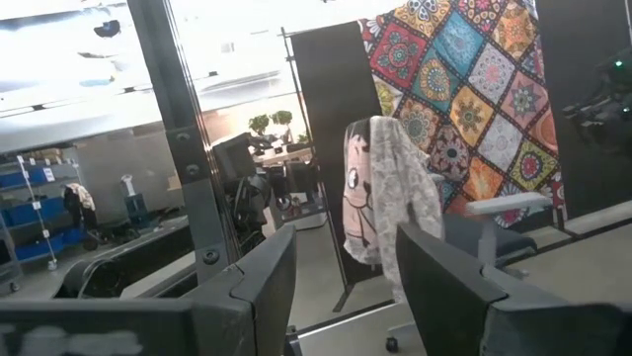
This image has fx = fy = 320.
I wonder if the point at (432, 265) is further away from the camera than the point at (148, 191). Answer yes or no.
No

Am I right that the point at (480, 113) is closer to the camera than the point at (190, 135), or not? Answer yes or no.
No

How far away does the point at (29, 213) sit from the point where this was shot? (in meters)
Roughly 4.50m from the viewpoint.

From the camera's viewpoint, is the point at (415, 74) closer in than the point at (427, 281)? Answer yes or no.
No

